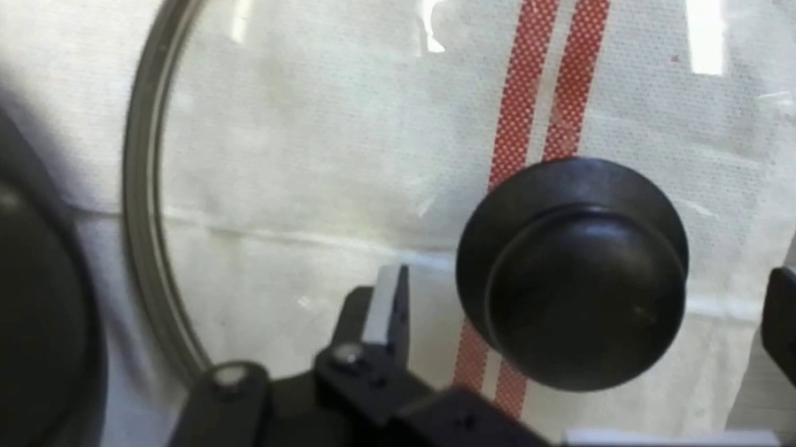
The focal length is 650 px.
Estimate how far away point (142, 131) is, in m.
0.190
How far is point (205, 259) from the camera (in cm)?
20.4
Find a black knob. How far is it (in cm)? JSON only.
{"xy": [572, 254], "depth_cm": 14.9}
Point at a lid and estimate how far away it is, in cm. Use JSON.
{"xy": [411, 44], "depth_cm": 18.3}
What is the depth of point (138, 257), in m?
0.200
